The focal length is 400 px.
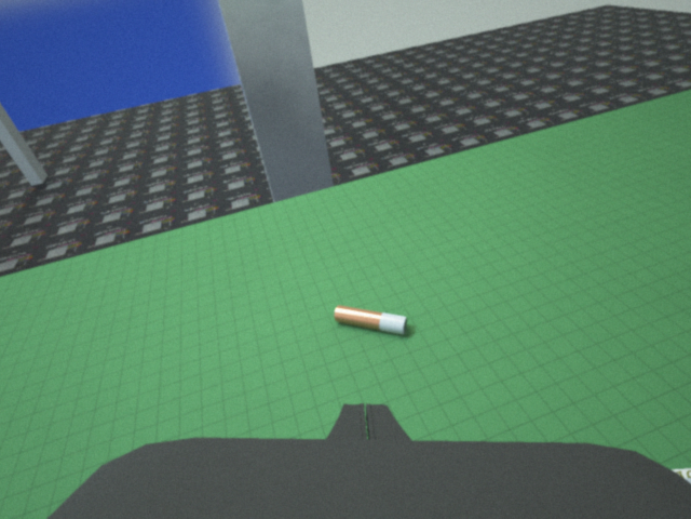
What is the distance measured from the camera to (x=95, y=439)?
0.212m

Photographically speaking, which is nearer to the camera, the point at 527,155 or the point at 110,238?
the point at 527,155

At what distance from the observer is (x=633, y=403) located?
0.618ft

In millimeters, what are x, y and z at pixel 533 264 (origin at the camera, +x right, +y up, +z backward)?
(129, -3, -271)

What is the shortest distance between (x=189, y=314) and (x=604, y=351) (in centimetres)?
25.5

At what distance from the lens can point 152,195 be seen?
2294 millimetres

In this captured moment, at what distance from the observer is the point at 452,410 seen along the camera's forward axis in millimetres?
198

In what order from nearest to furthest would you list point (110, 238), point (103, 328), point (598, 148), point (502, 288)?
point (502, 288), point (103, 328), point (598, 148), point (110, 238)

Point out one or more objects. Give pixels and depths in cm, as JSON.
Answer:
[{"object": "battery", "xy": [370, 319], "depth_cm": 24.0}]

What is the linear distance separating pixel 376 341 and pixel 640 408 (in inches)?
5.23

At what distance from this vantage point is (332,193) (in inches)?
15.16

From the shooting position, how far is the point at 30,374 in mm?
254

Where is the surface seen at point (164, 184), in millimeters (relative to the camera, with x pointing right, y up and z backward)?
(-1072, 445, -2387)

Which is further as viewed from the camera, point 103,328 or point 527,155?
point 527,155

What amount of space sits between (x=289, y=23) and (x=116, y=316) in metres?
1.327

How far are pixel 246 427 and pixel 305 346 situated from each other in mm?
56

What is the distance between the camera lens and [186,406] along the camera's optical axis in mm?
221

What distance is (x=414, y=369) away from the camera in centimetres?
21.9
